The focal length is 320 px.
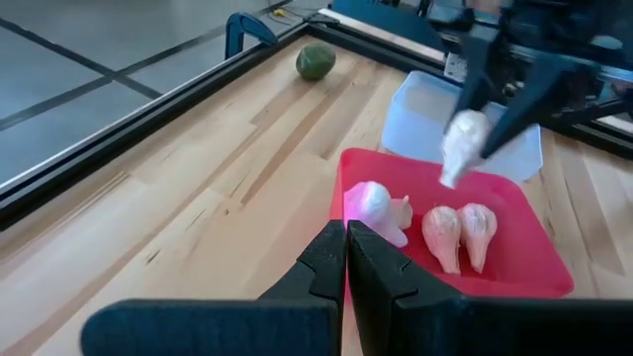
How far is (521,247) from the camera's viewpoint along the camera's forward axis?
0.947 feet

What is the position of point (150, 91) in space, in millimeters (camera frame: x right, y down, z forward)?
(-976, -520, 1851)

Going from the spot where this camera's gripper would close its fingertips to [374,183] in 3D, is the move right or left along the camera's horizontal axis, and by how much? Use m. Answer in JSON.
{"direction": "right", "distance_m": 0.041}

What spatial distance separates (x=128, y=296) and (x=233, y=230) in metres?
0.094

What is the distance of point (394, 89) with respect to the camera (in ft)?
1.810

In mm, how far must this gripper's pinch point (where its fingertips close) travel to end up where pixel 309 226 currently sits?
204

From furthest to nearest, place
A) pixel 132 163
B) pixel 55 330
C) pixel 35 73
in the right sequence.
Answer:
pixel 35 73
pixel 132 163
pixel 55 330

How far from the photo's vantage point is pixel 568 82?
0.688ft

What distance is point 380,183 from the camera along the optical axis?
1.034ft

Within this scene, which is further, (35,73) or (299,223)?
(35,73)

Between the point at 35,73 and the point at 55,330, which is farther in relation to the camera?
the point at 35,73

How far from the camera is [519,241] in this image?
292mm

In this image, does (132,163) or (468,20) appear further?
(132,163)

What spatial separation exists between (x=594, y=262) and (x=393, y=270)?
421mm

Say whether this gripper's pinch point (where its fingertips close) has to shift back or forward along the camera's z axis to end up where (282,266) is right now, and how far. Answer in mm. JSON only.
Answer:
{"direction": "forward", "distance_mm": 166}

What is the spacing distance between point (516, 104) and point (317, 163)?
21.1 cm

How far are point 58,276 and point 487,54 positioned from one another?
358 mm

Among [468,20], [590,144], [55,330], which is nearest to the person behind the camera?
[55,330]

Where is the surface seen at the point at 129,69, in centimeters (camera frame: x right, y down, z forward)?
(-116.9, -68.6, 195.9)

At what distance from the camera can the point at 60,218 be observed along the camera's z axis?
0.263m

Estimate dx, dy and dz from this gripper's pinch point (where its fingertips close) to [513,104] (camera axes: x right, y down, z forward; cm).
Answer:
(12.8, -7.3, 11.5)

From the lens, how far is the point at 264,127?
40.4 cm

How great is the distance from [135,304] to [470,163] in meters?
0.251

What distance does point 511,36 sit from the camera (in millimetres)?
240

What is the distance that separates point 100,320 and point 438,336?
41 millimetres

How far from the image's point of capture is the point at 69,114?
5.188 feet

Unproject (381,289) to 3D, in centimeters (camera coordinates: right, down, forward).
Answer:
(1.3, 2.2, 6.5)
